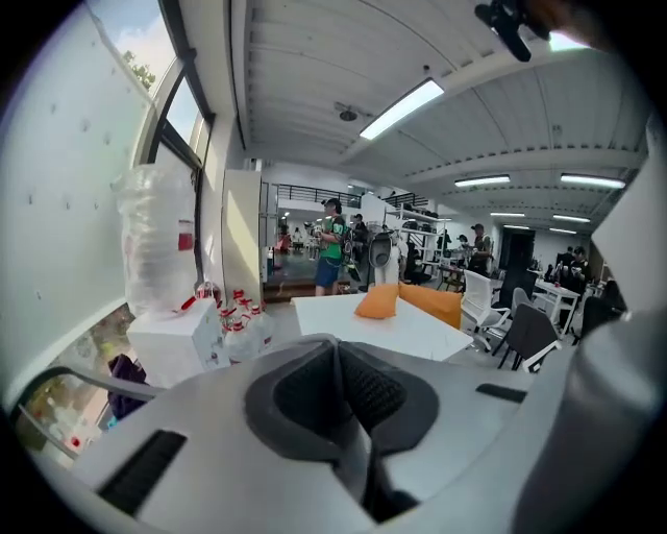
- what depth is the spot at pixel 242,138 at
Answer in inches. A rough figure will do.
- 77 in
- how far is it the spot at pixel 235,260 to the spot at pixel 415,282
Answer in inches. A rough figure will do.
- 150 in
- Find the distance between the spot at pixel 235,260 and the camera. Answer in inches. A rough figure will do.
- 65 in
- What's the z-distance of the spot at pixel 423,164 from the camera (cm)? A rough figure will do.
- 288 cm
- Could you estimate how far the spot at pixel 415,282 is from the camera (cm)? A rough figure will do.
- 368 cm
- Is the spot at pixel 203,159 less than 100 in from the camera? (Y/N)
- Y
